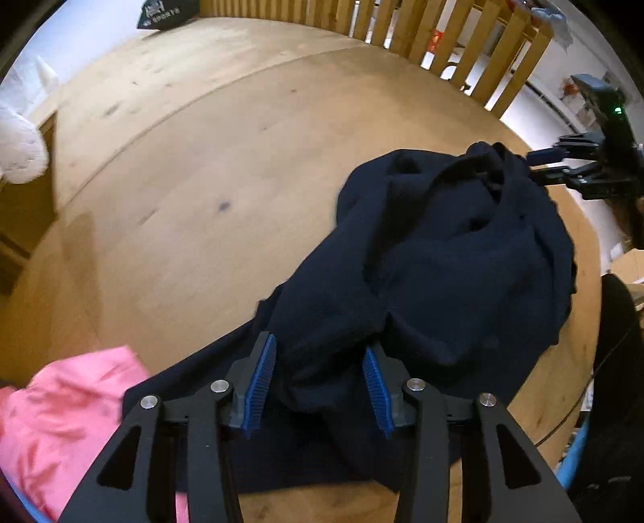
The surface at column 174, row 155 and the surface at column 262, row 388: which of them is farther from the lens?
The surface at column 174, row 155.
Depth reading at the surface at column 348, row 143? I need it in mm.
About 237mm.
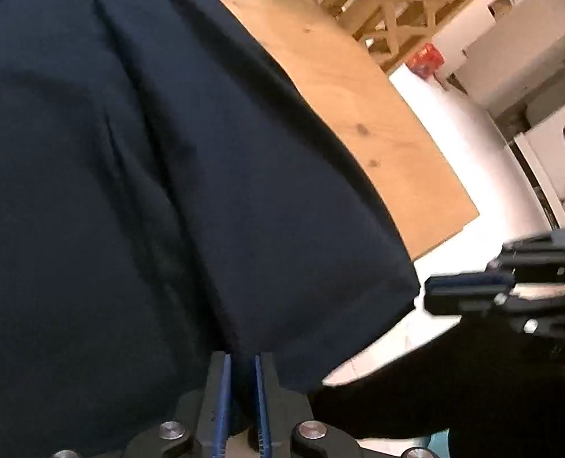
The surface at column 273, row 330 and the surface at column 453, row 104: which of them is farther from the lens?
The surface at column 453, row 104.
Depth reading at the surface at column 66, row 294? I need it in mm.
About 119mm.
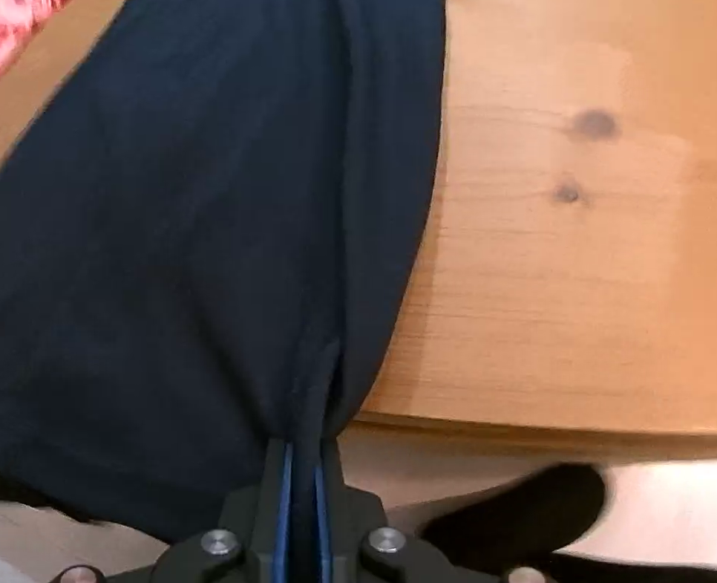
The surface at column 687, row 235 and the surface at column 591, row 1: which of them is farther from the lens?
The surface at column 591, row 1.
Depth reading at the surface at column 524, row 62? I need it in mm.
About 233mm.
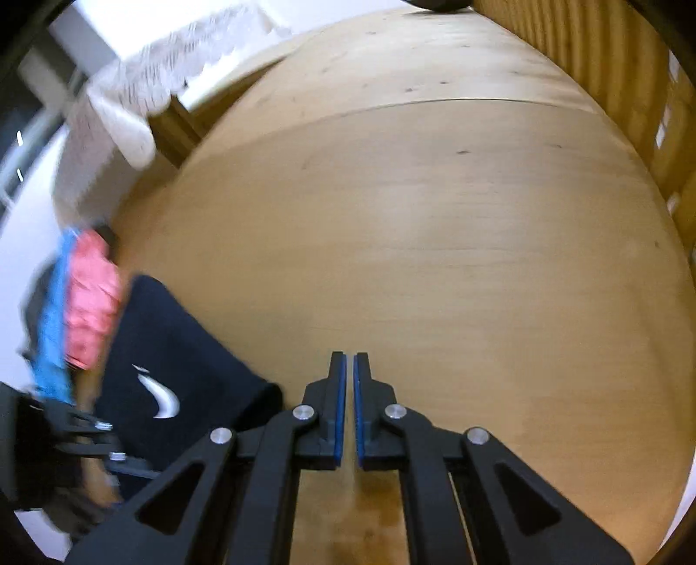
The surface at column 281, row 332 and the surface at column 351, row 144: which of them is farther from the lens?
The surface at column 351, row 144.
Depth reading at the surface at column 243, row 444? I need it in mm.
About 63mm.
